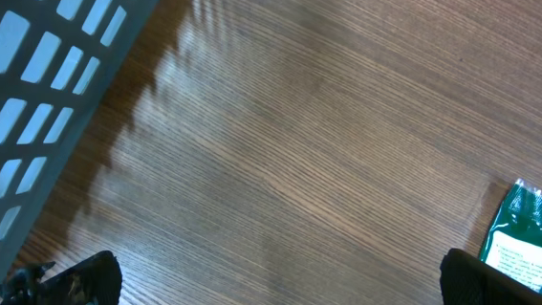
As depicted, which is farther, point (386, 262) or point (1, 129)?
point (386, 262)

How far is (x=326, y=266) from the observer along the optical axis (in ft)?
0.830

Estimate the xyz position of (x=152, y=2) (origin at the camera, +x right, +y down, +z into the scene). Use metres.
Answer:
(-0.094, -0.120, 0.252)

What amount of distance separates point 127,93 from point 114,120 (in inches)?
1.00

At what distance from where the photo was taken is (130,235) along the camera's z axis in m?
0.258

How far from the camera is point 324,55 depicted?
25.7 cm

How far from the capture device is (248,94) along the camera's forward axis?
10.15 inches

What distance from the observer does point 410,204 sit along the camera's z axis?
0.252m

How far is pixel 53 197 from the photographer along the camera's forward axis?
260mm

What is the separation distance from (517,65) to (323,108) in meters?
0.169

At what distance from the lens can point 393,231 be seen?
25.2cm

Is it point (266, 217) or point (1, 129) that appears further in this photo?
point (266, 217)

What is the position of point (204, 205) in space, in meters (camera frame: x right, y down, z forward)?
(-0.055, 0.043, 0.257)

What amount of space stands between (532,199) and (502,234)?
40mm

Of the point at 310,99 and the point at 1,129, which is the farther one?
the point at 310,99

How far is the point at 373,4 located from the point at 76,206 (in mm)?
298

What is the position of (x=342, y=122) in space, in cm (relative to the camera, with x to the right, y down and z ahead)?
(5.9, -2.4, 25.5)

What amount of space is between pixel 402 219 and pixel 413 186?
1.12 inches

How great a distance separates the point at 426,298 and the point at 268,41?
0.252m

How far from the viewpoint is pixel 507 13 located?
254 mm

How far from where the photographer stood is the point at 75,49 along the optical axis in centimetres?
19.6
